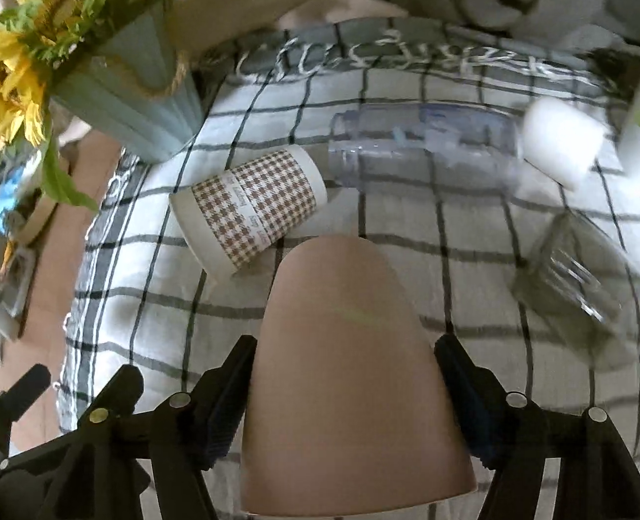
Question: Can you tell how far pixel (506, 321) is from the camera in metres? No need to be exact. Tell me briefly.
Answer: About 0.16 m.

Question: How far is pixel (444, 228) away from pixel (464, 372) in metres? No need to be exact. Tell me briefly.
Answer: About 0.13 m apart.

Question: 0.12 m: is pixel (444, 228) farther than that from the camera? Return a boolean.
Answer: True

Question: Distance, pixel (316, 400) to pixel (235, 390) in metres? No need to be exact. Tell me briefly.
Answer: I get 0.03 m.

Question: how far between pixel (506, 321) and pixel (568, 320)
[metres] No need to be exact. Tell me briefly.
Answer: It comes to 0.05 m.

